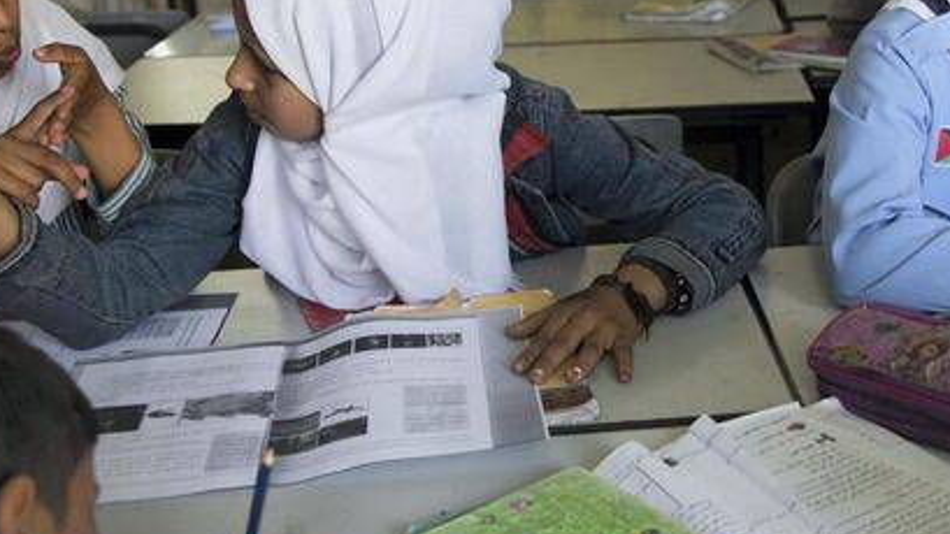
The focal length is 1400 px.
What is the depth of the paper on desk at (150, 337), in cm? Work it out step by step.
Edge pixels: (13, 330), (237, 298)
Real size ≈ 26.1 cm
Apparent size = sqrt((237 - 13)^2 + (330 - 298)^2) = 226 px
Depth = focal length * real size / apparent size = 1400 * 26.1 / 226 = 161.7 cm
